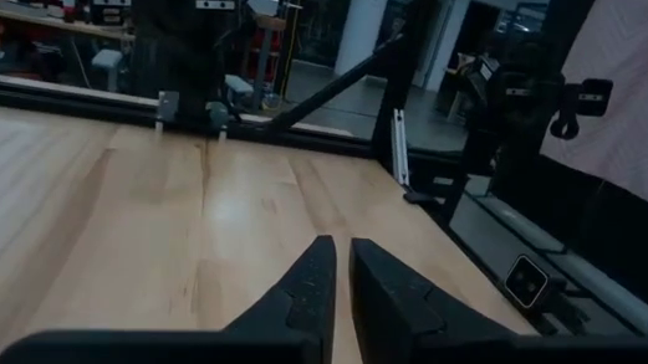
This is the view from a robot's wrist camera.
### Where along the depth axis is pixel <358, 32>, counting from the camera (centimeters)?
458.7cm.

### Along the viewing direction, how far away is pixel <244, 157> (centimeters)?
65.8cm.

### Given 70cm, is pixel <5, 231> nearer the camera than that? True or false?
True.

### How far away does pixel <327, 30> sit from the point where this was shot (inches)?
179.2in.

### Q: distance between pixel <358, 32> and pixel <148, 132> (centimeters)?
429.6cm.

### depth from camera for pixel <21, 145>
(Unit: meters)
0.510m.

